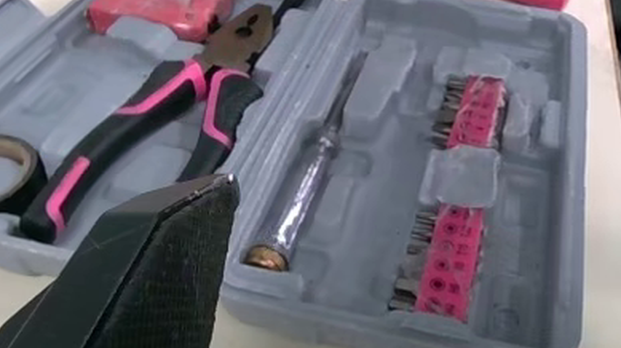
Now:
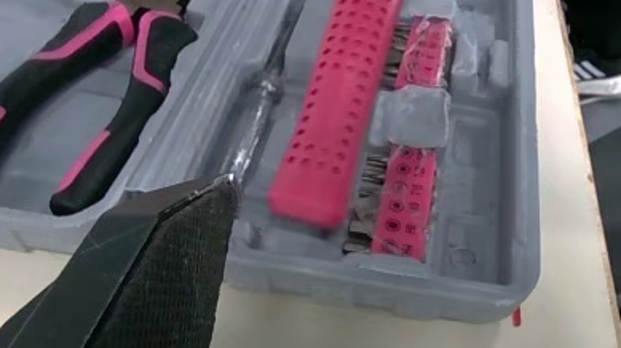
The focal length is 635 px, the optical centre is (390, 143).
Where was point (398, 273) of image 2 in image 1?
[440, 332]
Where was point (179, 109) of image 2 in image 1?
[243, 163]
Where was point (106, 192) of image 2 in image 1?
hidden
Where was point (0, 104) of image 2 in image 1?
[85, 155]
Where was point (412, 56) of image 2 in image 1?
[465, 116]
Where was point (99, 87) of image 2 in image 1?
[173, 140]
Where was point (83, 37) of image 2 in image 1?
[161, 93]
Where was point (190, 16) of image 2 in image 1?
[258, 74]
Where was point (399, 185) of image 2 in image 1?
[446, 245]
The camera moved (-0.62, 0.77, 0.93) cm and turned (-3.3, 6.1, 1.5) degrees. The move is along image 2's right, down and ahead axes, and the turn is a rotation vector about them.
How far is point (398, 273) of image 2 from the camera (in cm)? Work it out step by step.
Match in image 1: (440, 332)
Lens distortion: small
Corrected for the turn = (440, 332) rotated by (3.3, -6.1, -1.5) degrees = (376, 292)
Parallax in x = 376 - 398 = -22 px
Pixels from centre = 376 - 390 = -14 px
Depth = (focal length * move right - pixels from centre * move ahead) / parallax = (635 * (-0.62) - (-14) * 0.93) / (-22) = (-393.7 - (-13.02)) / (-22) = -380.68 / (-22) = 17.3 cm
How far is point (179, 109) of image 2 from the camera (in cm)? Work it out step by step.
Match in image 1: (243, 163)
Lens distortion: small
Corrected for the turn = (243, 163) rotated by (3.3, -6.1, -1.5) degrees = (170, 131)
Parallax in y = 131 - 109 = 22 px
Pixels from centre = 131 - 143 = -12 px
Depth = (focal length * move down - pixels from centre * move ahead) / parallax = (635 * 0.77 - (-12) * 0.93) / 22 = (488.95 - (-11.16)) / 22 = 500.11 / 22 = 22.7 cm
